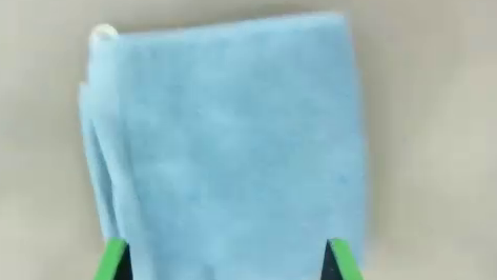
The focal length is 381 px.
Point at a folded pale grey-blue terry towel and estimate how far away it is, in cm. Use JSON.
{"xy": [228, 152], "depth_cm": 25.4}
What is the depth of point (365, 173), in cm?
25.1
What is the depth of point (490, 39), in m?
0.229
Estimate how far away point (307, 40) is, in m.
0.232
